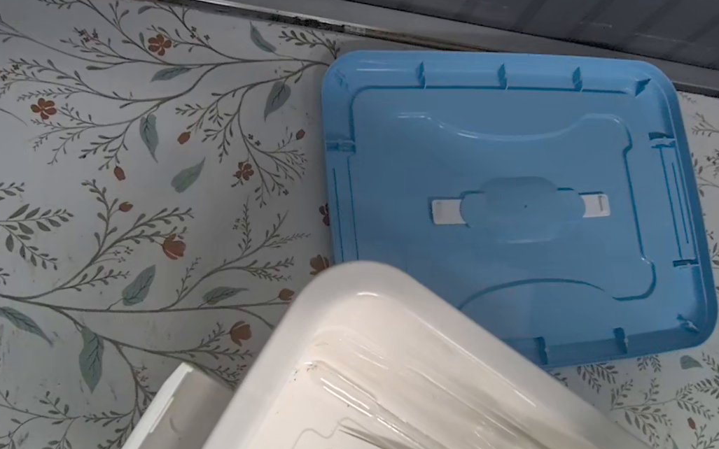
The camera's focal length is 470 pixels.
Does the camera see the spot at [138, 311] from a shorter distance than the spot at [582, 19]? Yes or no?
yes
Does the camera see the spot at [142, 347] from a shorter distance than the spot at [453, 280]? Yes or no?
yes
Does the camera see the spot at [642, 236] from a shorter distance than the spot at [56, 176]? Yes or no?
no
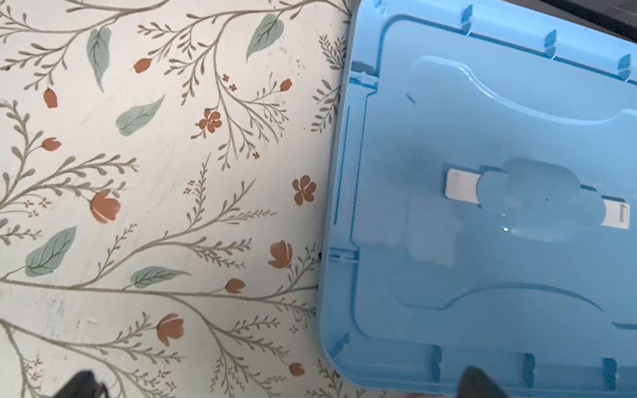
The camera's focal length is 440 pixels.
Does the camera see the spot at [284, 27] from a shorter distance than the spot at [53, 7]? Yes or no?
no
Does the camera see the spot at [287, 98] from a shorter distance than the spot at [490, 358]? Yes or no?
yes
